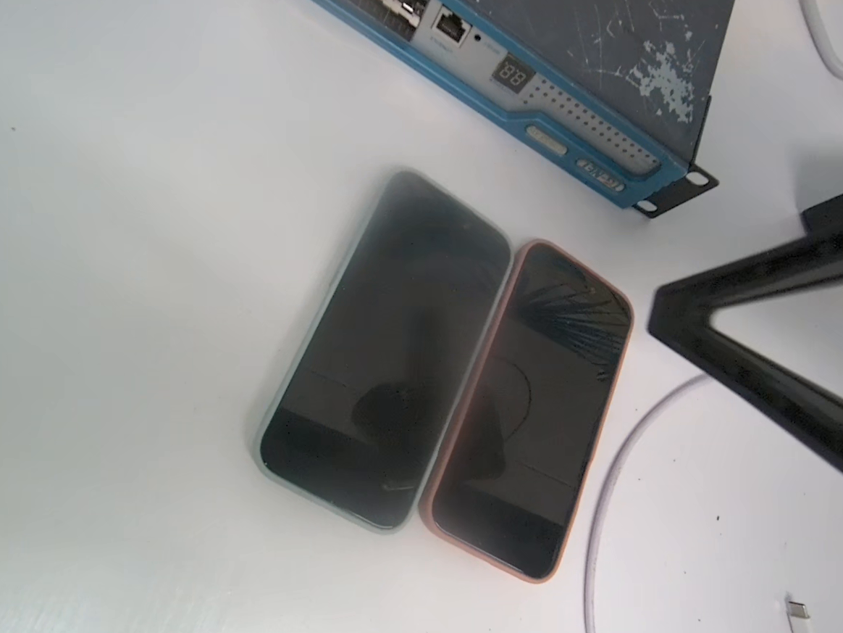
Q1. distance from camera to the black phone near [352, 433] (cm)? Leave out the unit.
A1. 21

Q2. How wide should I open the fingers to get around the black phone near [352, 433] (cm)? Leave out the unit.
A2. 7

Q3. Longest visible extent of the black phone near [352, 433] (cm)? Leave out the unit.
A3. 15

